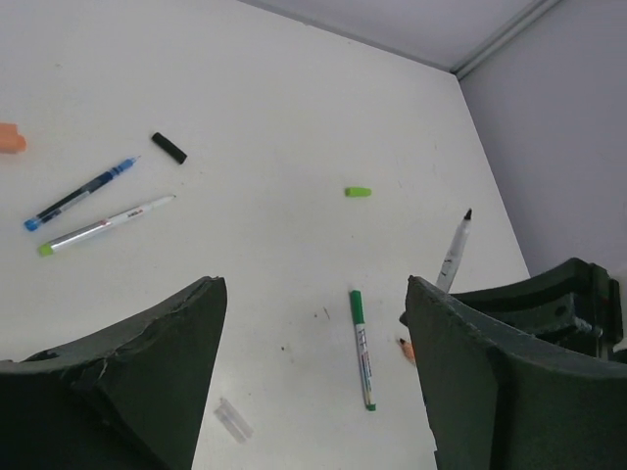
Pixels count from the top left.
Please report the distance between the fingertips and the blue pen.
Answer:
~0.304 m
